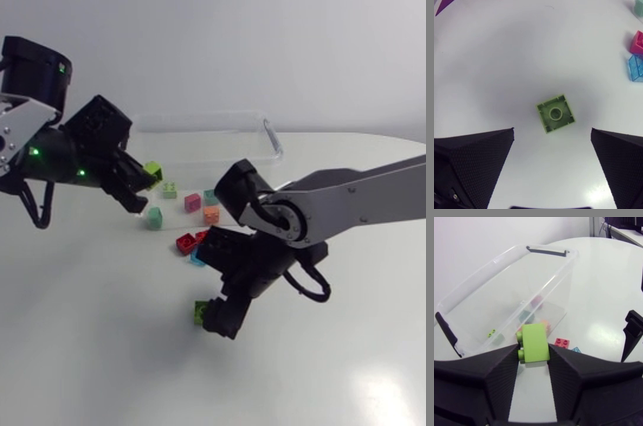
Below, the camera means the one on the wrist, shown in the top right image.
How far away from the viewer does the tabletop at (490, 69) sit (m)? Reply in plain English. 0.181 metres from the camera.
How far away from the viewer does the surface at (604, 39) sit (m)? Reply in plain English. 0.152 metres from the camera.
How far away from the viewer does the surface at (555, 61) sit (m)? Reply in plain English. 0.161 metres from the camera.
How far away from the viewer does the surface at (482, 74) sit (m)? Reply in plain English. 0.183 metres from the camera.
